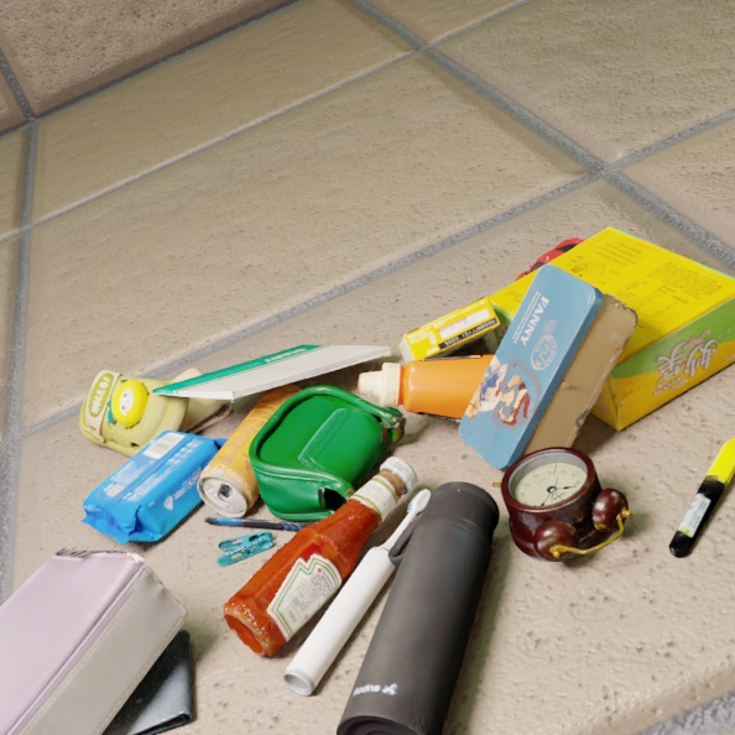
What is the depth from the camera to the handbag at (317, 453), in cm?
105.6
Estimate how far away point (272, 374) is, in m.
1.182
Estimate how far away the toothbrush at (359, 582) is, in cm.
92.2
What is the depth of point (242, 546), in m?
1.028
